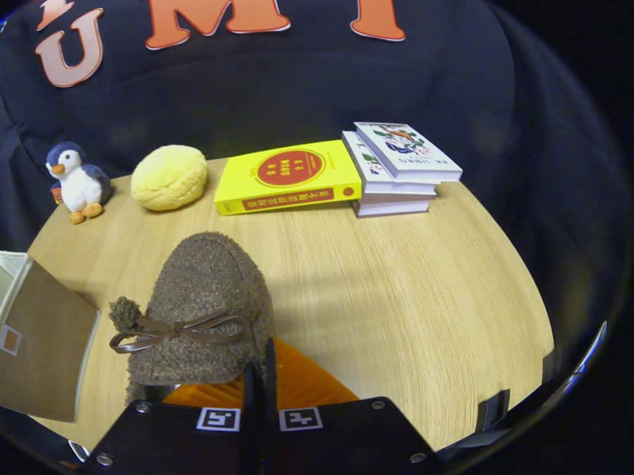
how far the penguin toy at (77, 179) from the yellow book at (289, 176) Somewhere around 50.0 centimetres.
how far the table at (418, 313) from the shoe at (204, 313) Somewhere around 30.6 centimetres.
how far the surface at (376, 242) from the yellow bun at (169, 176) Somewhere around 39.5 centimetres.
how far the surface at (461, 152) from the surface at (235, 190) Somewhere around 72.9 centimetres.
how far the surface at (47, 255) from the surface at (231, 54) Somewhere around 71.9 centimetres.
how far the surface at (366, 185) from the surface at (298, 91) Somewhere around 35.5 centimetres.
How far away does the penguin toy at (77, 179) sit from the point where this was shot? About 37.9 centimetres.
